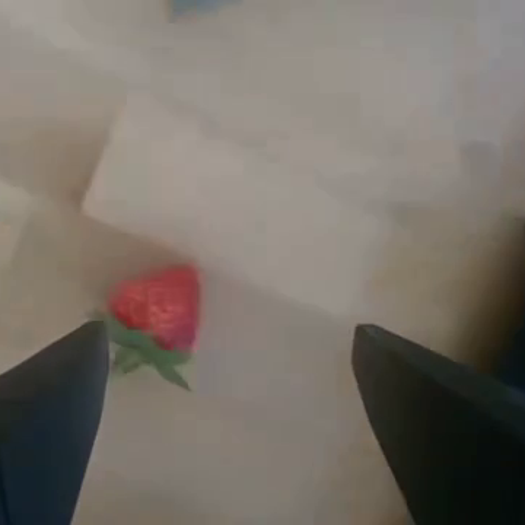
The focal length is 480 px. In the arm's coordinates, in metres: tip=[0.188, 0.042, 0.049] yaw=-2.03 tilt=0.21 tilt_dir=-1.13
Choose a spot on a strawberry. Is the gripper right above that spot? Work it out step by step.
Strawberry: pixel (155, 309)
Going straight down, the gripper lands at: (205, 279)
Offset right in the picture ≈ -0.019 m
Offset up in the picture ≈ -0.002 m
Picture right, in the arm's axes = (cos(yaw), sin(yaw)) = (cos(-2.03), sin(-2.03)) = (-0.443, -0.896)
Picture up, in the arm's axes = (-sin(yaw), cos(yaw)) = (0.896, -0.443)
Move = offset right * picture right + offset up * picture up = -0.019 * (-0.443, -0.896) + (-0.002) * (0.896, -0.443) = (0.007, 0.018) m
Goal = tip + move = (0.188, 0.042) + (0.007, 0.018) = (0.195, 0.060) m
Distance to move = sqrt(0.007^2 + 0.018^2) = 0.019 m
Lined up (within 0.02 m)? 0.019 < 0.02, so yes
